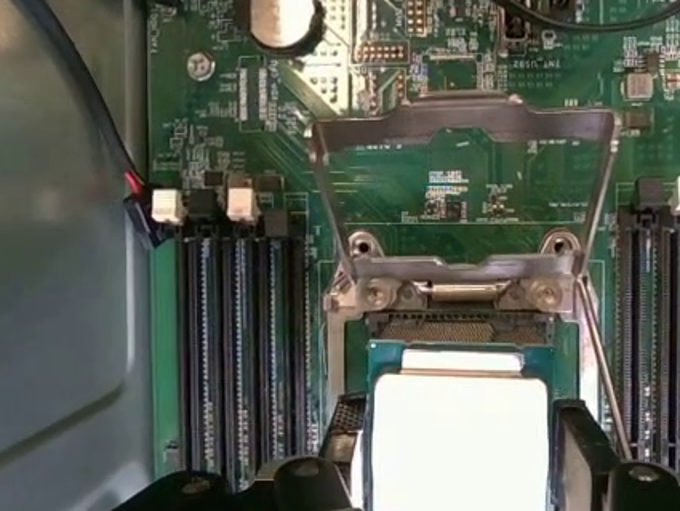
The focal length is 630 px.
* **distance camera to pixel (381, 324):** 17.7 centimeters.
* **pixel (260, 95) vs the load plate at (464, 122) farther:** Pixel (260, 95).
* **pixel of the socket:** (456, 317)
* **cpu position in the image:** (460, 454)
